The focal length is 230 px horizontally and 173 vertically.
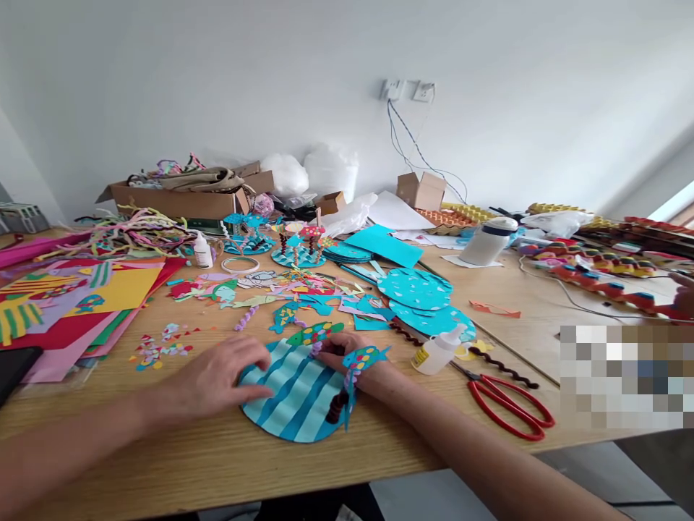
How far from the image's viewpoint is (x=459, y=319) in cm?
48.4

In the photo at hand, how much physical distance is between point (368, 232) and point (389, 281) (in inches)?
12.81

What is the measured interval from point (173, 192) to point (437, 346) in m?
0.698

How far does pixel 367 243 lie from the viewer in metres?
0.732

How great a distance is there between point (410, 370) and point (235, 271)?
0.402 metres

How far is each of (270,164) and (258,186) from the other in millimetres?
228

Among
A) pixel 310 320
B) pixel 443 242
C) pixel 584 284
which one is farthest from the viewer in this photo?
pixel 443 242

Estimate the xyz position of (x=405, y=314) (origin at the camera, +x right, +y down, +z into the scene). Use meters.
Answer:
(0.101, 0.131, 0.453)

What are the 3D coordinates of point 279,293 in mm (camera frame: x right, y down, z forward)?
(-136, 88, 439)

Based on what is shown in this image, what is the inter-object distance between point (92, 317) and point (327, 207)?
0.820 m

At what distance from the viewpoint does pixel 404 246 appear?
77.3cm

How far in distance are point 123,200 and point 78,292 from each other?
350mm

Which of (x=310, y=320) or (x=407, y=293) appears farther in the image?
(x=407, y=293)

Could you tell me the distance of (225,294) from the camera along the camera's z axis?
39.5 cm

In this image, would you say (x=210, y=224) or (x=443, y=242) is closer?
(x=210, y=224)

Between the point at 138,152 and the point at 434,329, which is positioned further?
the point at 138,152

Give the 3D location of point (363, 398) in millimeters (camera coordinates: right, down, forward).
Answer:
(16, 209, 270)

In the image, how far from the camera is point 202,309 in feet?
1.142

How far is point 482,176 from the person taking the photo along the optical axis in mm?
1526

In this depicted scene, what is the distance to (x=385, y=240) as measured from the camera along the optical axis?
78.7 cm

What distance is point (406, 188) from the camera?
121.8 cm

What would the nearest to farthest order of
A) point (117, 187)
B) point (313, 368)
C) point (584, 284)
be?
point (313, 368) < point (117, 187) < point (584, 284)

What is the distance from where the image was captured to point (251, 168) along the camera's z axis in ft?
3.124
